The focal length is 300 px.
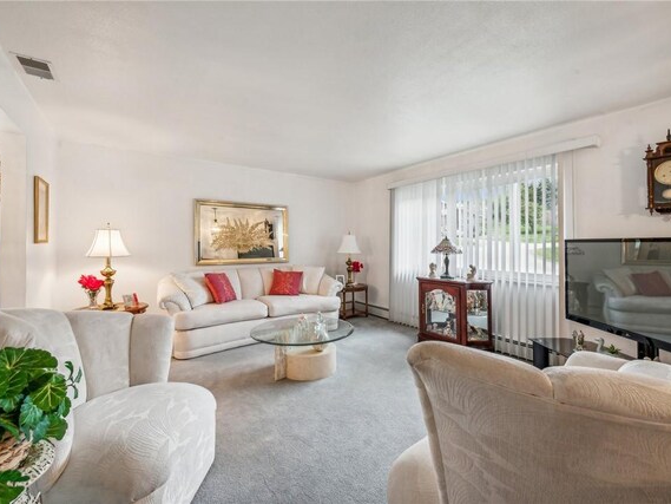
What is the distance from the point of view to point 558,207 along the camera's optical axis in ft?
9.52

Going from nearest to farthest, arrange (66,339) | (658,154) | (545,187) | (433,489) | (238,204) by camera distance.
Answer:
(433,489), (66,339), (658,154), (545,187), (238,204)

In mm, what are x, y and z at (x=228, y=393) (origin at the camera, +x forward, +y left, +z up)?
(2523, 874, -1161)

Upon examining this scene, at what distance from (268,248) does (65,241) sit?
7.85 feet

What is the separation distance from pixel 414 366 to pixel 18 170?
3.16m

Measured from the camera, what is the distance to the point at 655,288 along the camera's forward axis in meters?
2.04

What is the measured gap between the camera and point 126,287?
12.7 feet

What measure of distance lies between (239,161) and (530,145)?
11.8ft

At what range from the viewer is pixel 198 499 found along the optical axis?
4.82 feet

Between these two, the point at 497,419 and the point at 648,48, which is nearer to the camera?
the point at 497,419

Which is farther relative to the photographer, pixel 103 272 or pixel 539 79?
pixel 103 272

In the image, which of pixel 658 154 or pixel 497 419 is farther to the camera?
pixel 658 154

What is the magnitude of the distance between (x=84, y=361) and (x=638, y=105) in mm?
4240

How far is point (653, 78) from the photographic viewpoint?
2051mm

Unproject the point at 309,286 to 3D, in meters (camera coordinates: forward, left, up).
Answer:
(4.70, 0.39, -0.53)

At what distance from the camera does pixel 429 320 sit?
3.83 meters

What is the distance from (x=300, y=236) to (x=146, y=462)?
4212 millimetres

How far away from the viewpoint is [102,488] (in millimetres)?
1101

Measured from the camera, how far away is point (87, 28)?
66.5 inches

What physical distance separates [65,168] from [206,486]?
3772 mm

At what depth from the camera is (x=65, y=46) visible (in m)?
1.84

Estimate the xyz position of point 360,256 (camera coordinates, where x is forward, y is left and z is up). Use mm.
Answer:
(5616, -473, -88)

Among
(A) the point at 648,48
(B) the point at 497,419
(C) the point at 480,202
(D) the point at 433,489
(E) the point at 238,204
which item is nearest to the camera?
(B) the point at 497,419
